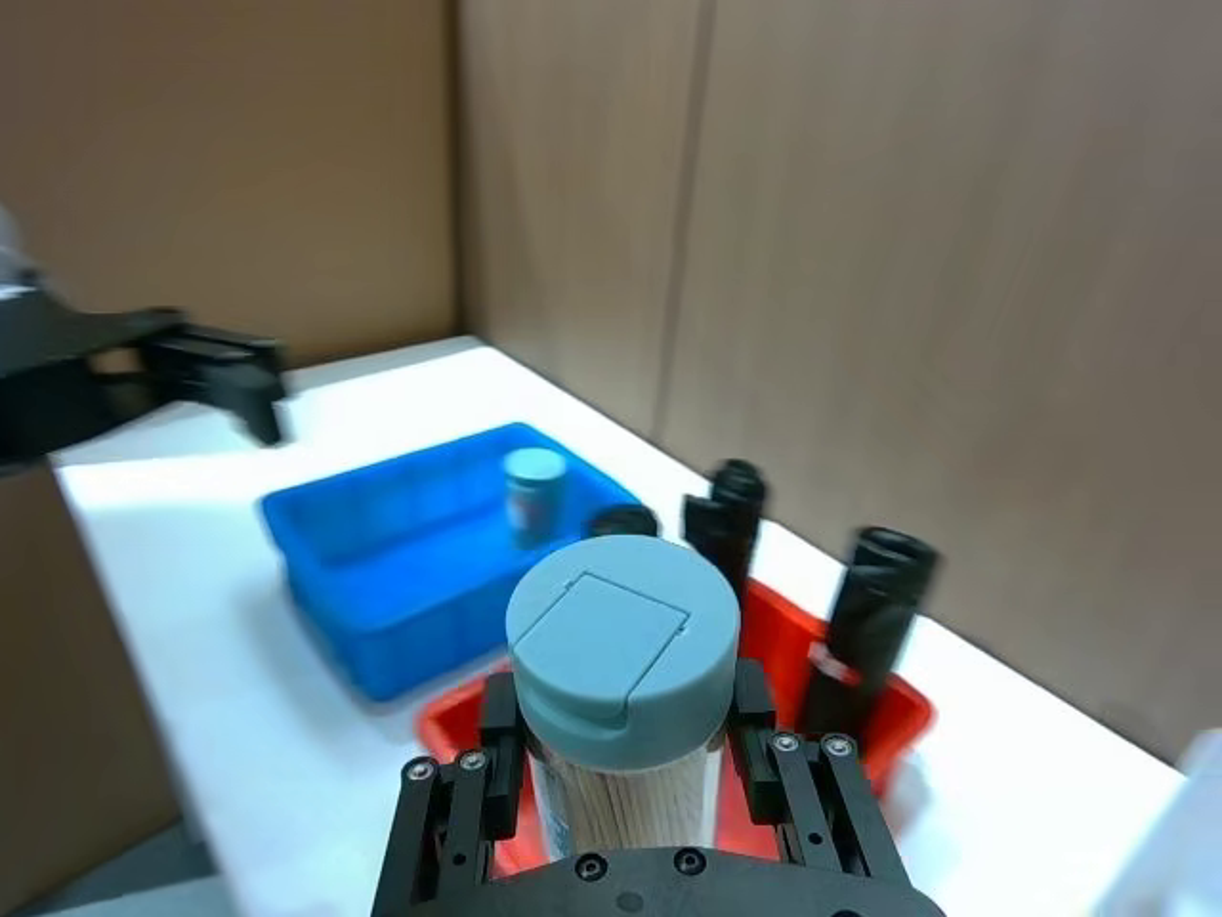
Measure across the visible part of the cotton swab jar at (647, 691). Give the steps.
Real span ≈ 3.9 cm
Opposite edges: (521, 702), (732, 684)
Apparent span = √((732 - 521)² + (702 - 684)²) = 212 px
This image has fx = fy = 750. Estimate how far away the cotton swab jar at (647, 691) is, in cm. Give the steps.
Depth = focal length · real span / apparent span = 750 · 3.9 / 212 = 13.8 cm
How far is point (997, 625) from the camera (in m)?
0.553
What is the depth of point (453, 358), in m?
0.958
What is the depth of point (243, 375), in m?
0.209
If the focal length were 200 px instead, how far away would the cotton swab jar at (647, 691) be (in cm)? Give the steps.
Depth = focal length · real span / apparent span = 200 · 3.9 / 212 = 3.7 cm
